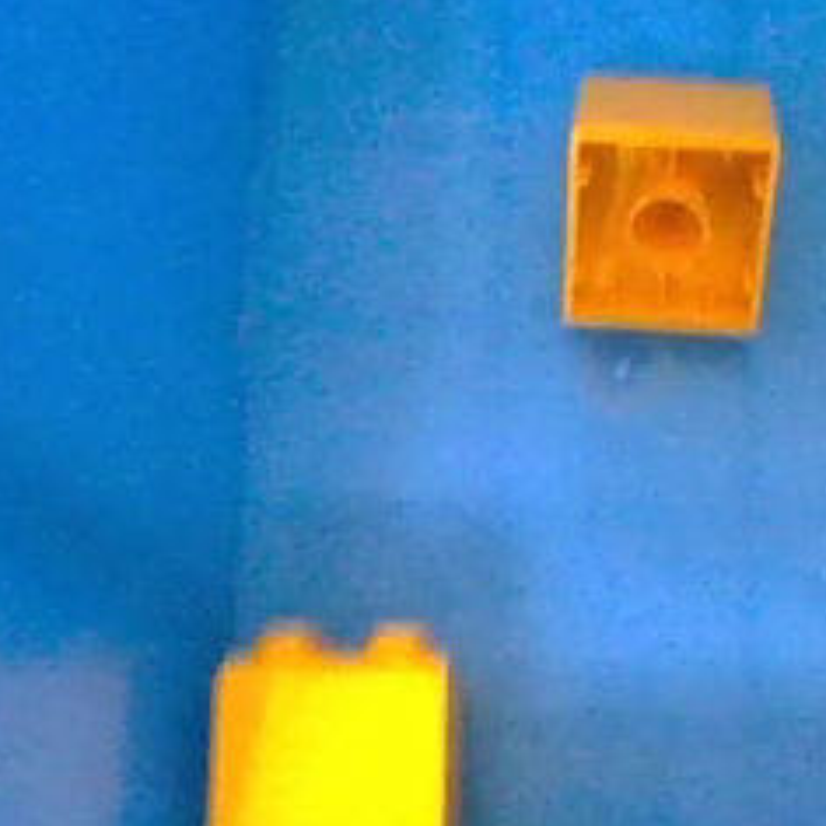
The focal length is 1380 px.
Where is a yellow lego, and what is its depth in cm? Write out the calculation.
Pixel: (677, 159)
Endpoints: (664, 332), (680, 80)
Apparent size = √((680 − 664)² + (332 − 80)²) = 253 px
Real size ≈ 4.0 cm
Depth = focal length × real size / apparent size = 1380 × 4.0 / 253 = 21.8 cm
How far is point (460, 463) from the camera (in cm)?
22.6
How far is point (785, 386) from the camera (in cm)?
22.8
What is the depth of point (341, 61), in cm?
23.9
